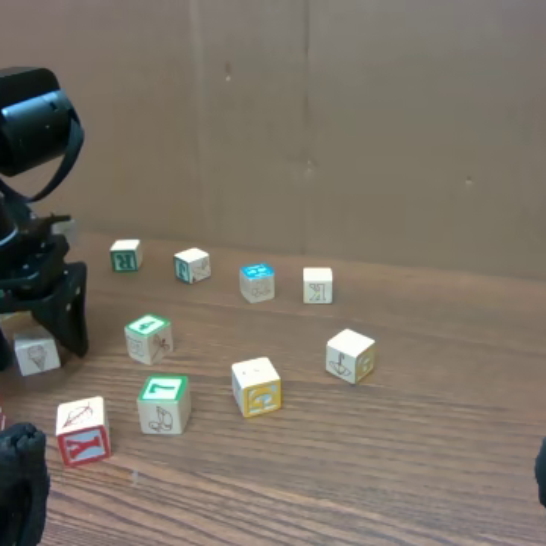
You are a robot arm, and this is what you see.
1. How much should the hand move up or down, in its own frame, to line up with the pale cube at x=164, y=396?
down 152 mm
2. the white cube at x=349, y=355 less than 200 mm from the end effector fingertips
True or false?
false
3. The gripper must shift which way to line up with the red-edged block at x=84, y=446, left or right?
left
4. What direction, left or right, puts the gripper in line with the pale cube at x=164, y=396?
left
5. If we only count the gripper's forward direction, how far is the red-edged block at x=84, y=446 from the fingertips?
approx. 172 mm
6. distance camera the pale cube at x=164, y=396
approx. 344 mm
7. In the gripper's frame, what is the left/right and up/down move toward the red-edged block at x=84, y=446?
left 145 mm; down 168 mm
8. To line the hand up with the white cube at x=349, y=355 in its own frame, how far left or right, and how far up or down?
right 35 mm; down 155 mm
